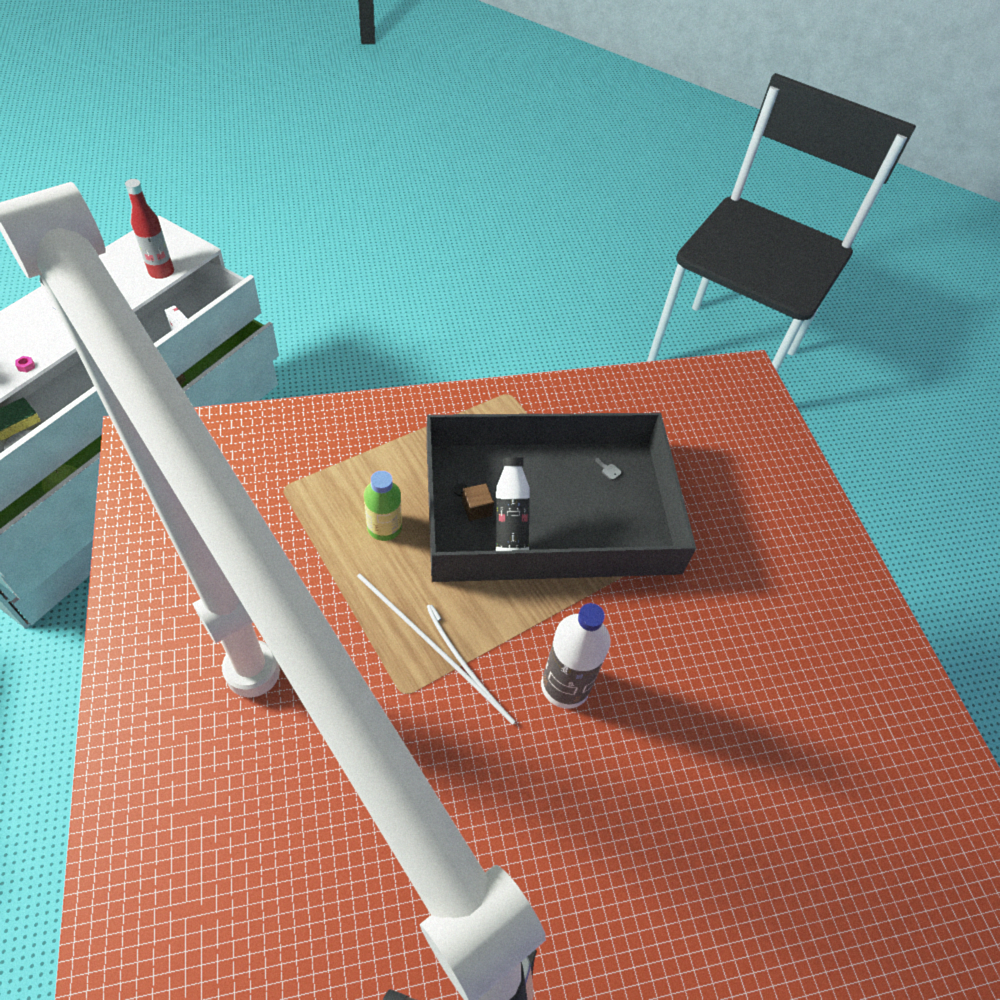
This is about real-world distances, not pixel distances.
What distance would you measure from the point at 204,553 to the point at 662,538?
2.290 ft

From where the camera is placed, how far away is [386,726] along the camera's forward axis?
0.507 m

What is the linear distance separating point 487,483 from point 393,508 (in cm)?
19.2

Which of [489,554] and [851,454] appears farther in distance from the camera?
[851,454]

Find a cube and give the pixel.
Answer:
(477,502)

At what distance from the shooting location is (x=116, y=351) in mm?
549

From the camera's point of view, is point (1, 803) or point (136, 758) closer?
point (136, 758)

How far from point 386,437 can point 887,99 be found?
10.967ft

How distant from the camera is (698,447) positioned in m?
1.370

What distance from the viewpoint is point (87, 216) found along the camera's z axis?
57.8 centimetres

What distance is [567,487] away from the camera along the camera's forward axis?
4.238 feet

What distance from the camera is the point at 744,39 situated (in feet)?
12.103

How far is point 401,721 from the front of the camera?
1.052 metres

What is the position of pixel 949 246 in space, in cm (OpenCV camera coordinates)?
(186.5, -105.2, 332.6)

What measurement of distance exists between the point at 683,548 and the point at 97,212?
2.821 m

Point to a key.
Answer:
[609, 470]

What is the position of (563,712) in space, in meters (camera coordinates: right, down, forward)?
(0.085, 0.285, 1.077)

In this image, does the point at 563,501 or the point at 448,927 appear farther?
the point at 563,501

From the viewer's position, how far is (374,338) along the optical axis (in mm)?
2745
